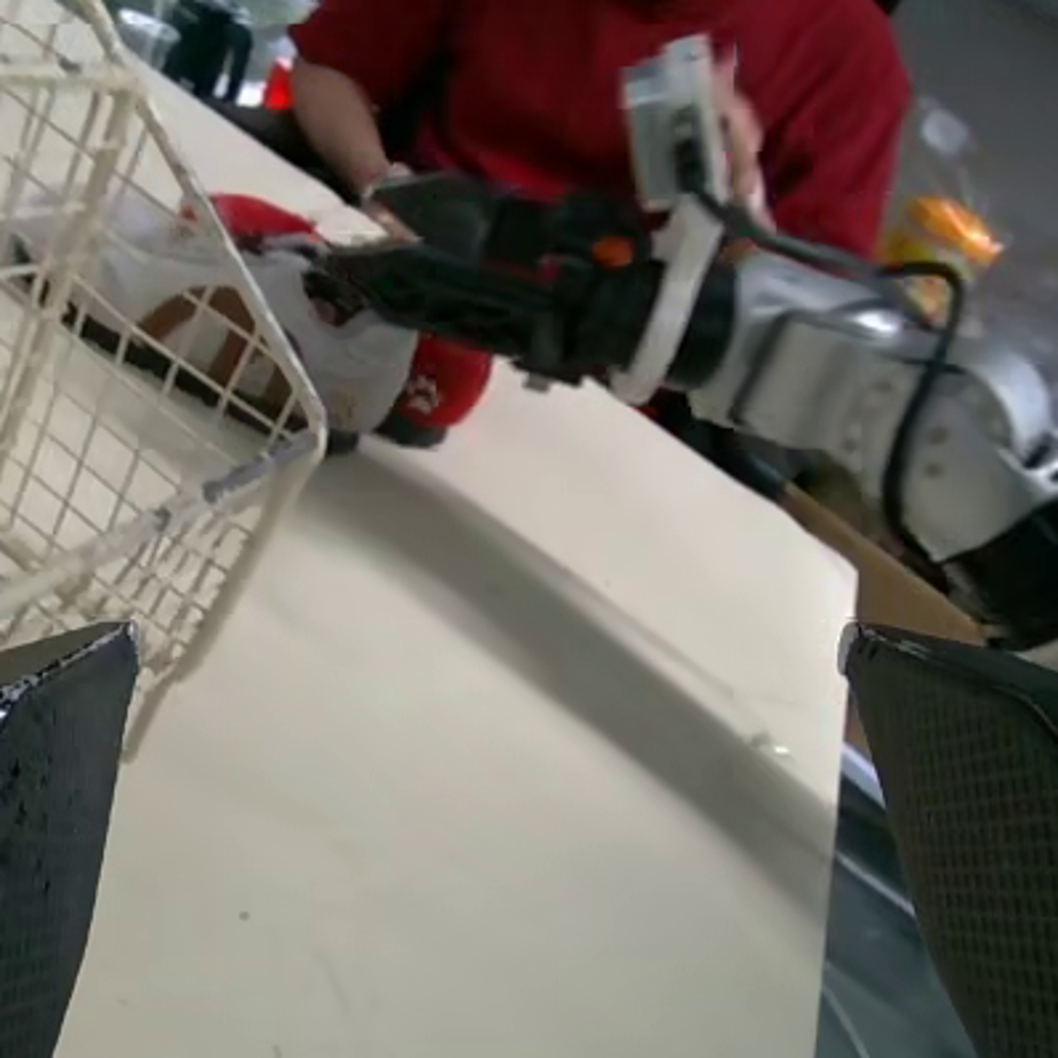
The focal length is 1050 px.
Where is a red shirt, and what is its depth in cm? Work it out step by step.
Pixel: (538, 19)
Edges: (323, 1), (903, 107)
Size in the image = √((903 − 323)² + (107 − 1)²) = 590 px
Physical size ≈ 52.7 cm
Distance from the camera = focal length × physical size ÷ size in the image = 1050 × 52.7 ÷ 590 = 93.8 cm
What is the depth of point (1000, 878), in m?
0.08
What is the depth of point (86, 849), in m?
0.09
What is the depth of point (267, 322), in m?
0.20
